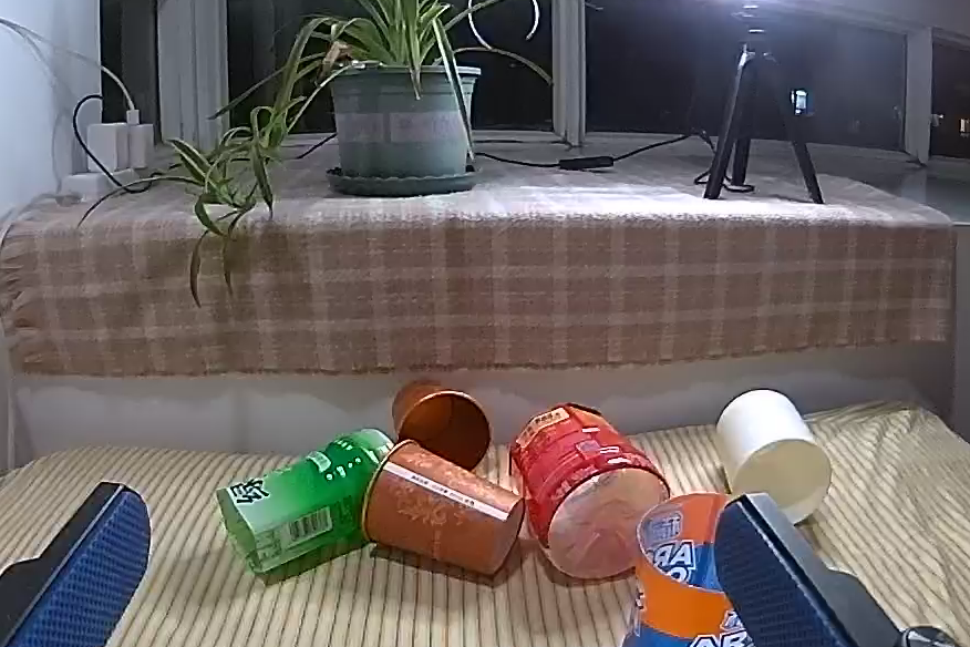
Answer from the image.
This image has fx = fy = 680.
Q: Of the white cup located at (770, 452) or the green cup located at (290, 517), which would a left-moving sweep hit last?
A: the green cup
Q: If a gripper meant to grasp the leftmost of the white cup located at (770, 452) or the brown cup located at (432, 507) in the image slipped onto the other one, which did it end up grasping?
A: the white cup
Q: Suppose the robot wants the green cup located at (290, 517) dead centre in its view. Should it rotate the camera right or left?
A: left
